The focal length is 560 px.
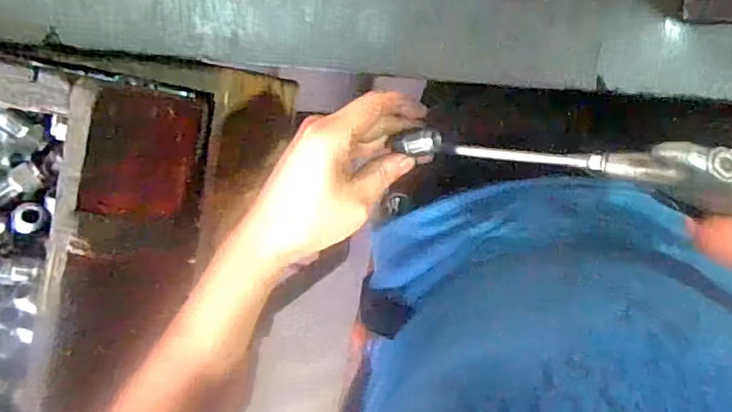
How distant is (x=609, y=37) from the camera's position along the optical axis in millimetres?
325

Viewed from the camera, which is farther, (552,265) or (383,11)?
(552,265)

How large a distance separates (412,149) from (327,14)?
0.104m

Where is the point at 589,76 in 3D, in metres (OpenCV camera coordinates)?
(0.140, -0.080, 0.333)

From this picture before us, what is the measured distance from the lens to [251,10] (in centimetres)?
37.7

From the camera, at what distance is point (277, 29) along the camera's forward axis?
0.375 m

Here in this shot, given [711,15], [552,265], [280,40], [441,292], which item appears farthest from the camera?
[441,292]

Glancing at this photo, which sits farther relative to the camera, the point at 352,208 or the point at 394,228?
the point at 394,228

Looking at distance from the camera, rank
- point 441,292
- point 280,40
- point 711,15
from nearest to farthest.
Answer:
1. point 711,15
2. point 280,40
3. point 441,292

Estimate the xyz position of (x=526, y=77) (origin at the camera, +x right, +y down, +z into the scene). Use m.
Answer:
(0.103, -0.082, 0.346)

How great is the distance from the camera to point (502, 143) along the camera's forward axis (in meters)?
0.356

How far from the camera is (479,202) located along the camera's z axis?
1.520 ft

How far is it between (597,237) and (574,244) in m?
0.018

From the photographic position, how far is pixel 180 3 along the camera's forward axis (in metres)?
0.387

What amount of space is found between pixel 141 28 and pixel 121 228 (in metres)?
0.135

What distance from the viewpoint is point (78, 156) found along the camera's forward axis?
1.075ft

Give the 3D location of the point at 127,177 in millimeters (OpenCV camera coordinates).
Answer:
(-148, -20, 378)

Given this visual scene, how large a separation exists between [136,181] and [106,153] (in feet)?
0.141

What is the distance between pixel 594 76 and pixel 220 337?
271 mm

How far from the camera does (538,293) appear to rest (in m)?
0.400

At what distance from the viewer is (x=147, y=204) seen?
16.17 inches

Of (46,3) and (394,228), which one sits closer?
(46,3)

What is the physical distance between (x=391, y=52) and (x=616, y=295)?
0.231 m
